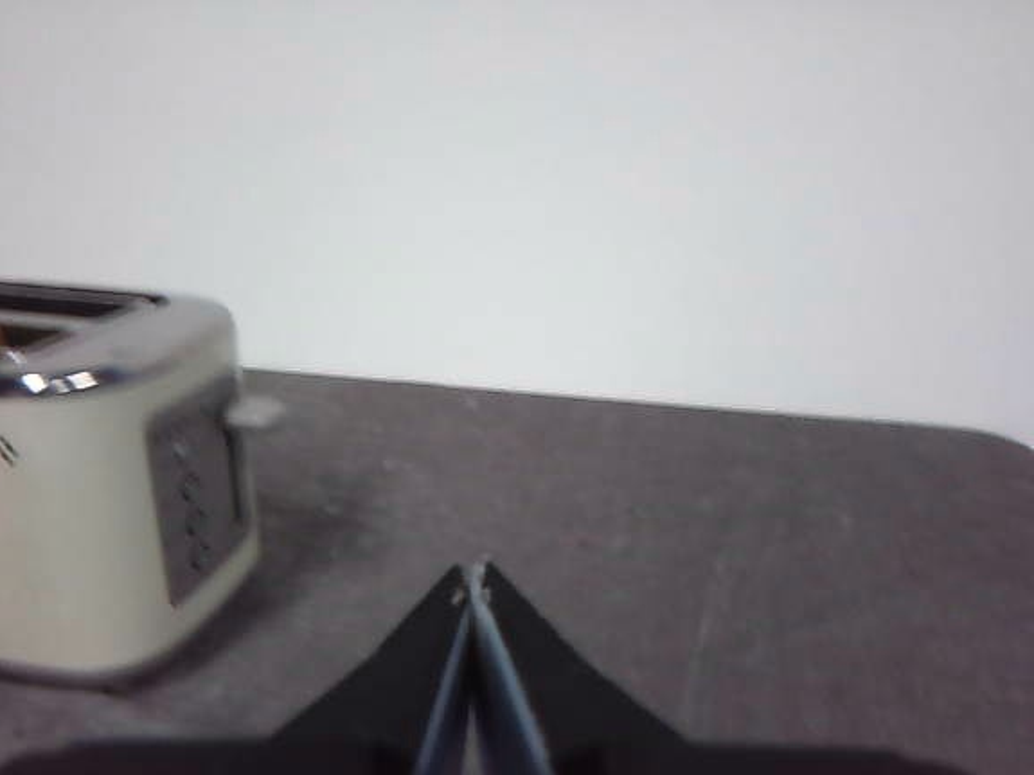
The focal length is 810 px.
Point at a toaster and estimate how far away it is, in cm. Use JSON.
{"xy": [72, 502], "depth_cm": 37.0}
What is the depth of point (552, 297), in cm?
78.3
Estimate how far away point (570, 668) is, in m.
0.094
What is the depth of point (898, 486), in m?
0.640
